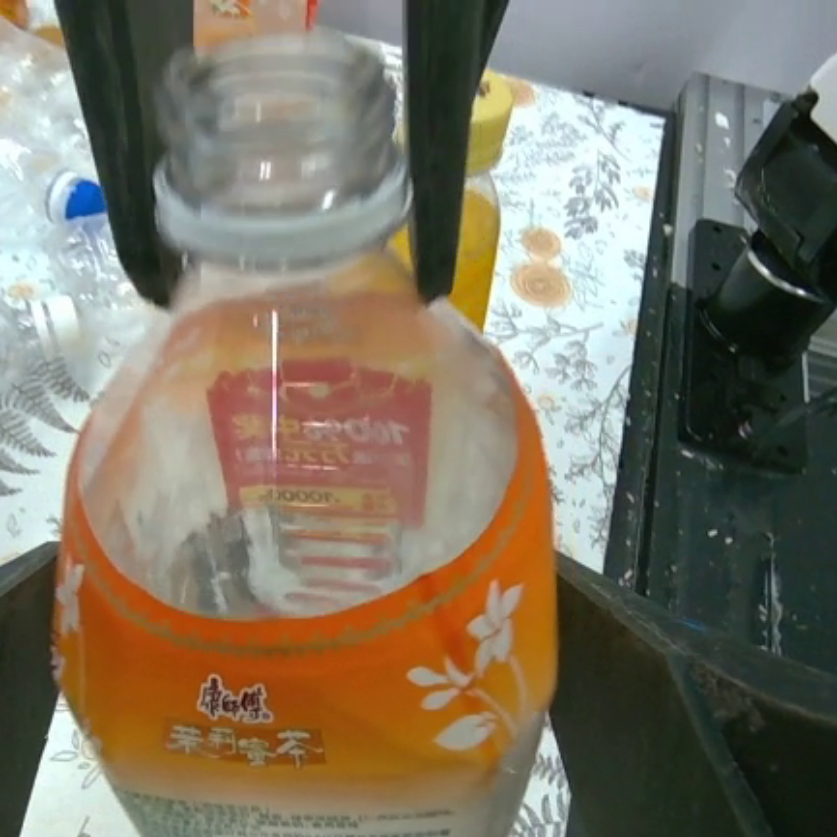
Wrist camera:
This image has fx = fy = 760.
From the viewpoint of someone standing in front of the camera but facing away from the lens, on which side, right or left, does the yellow bottle @ (493, 101) sit relative to the orange-labelled bottle @ (306, 619)?
Answer:
Right.
Considering only the yellow bottle @ (493, 101) and the orange-labelled bottle @ (306, 619), is the orange-labelled bottle @ (306, 619) in the foreground or the background?
Answer:
The foreground.
If pixel size alone were used to judge real size, would that method overestimate or underestimate the orange-labelled bottle @ (306, 619) relative to the yellow bottle @ (493, 101)?
Answer:
Overestimate.
Which word, right or left, makes 'the yellow bottle @ (493, 101) is not to the ___ of the gripper' true from the camera's view?
Answer:
Left.
